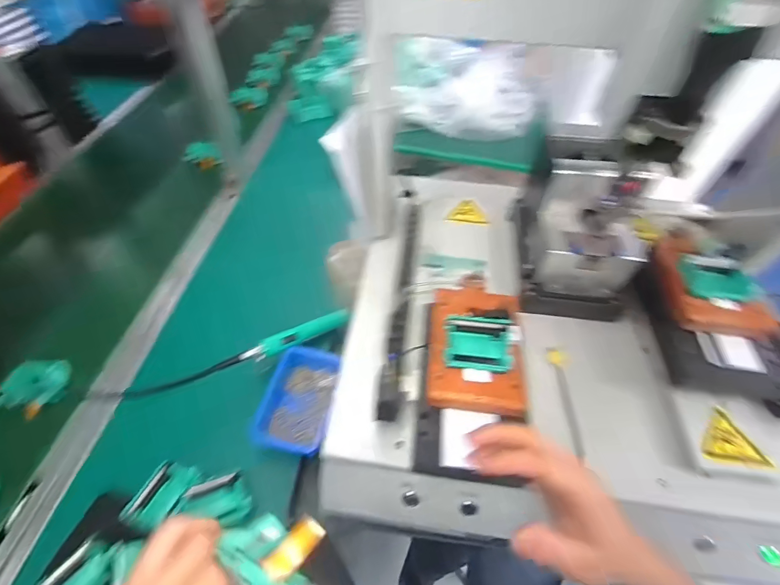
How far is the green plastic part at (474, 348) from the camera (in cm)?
41.8
